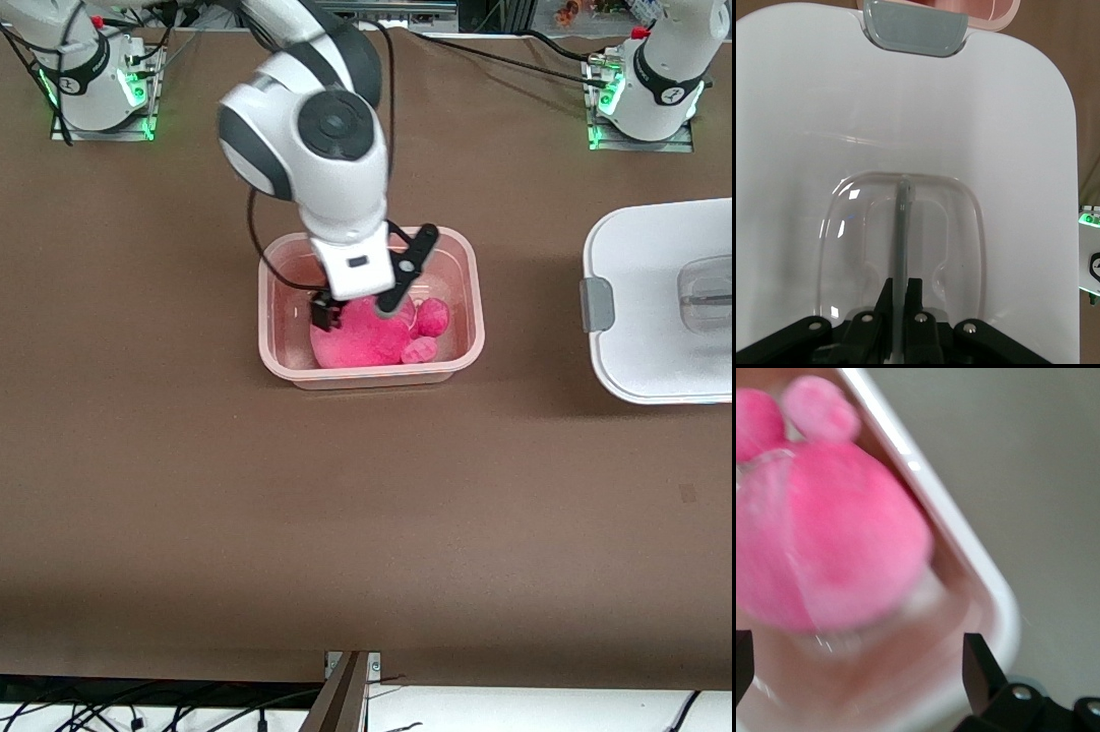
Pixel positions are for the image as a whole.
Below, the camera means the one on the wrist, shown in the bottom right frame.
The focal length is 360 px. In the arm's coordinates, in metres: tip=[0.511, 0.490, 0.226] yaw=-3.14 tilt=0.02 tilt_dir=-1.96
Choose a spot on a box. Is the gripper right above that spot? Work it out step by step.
Box: at (892, 445)
Spot straight below the gripper: (867, 586)
Gap right in the image ≈ 0.018 m
Gap up in the image ≈ 0.097 m
Image right, in the arm's axes = (cos(yaw), sin(yaw)) = (cos(-3.14), sin(-3.14)) = (-1.000, -0.002)
Image up, in the arm's axes = (-sin(yaw), cos(yaw)) = (0.002, -1.000)
Move = gap right × image right + gap up × image up = 0.018 × (-1.000, -0.002) + 0.097 × (0.002, -1.000) = (-0.018, -0.097) m
New position = tip + move = (0.511, 0.490) + (-0.018, -0.097) = (0.493, 0.393) m
Distance to move = √((-0.018)² + (-0.097)²) = 0.099 m
Lined up (within 0.02 m)? 0.099 ≥ 0.02, so no
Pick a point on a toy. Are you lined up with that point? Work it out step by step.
Toy: at (818, 546)
Spot straight below the gripper: (867, 586)
Gap right in the image ≈ -0.032 m
Gap up in the image ≈ 0.029 m
Image right, in the arm's axes = (cos(yaw), sin(yaw)) = (cos(-3.14), sin(-3.14)) = (-1.000, -0.002)
Image up, in the arm's axes = (-sin(yaw), cos(yaw)) = (0.002, -1.000)
Move = gap right × image right + gap up × image up = -0.032 × (-1.000, -0.002) + 0.029 × (0.002, -1.000) = (0.032, -0.029) m
New position = tip + move = (0.511, 0.490) + (0.032, -0.029) = (0.543, 0.461) m
Distance to move = √(0.032² + (-0.029)²) = 0.043 m
Lined up (within 0.02 m)? 0.043 ≥ 0.02, so no
